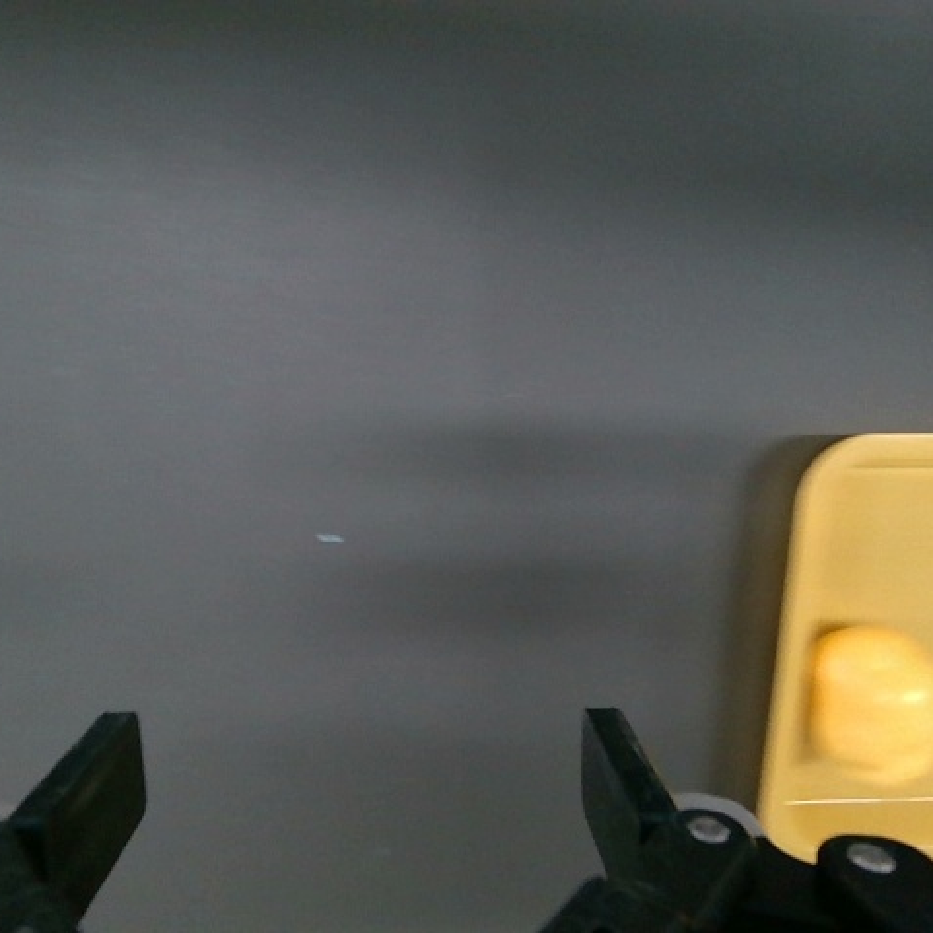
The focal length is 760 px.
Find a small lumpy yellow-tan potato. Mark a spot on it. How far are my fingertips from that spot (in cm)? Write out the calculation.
Where the fingertips would meet: pixel (365, 759), depth ≈ 16.4 cm
Small lumpy yellow-tan potato: pixel (879, 720), depth ≈ 40.2 cm
Forward = object depth - fingertip depth = 40.2 - 16.4 = 23.8 cm
Right of the fingertips ≈ 26.2 cm
Down from the fingertips ≈ 7.0 cm
Total distance = sqrt(forward^2 + right^2 + down^2) = sqrt(23.8^2 + 26.2^2 + 7.0^2) = 36.1 cm
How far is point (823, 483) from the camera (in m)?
0.394
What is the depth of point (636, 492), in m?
0.422
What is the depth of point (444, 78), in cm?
37.2
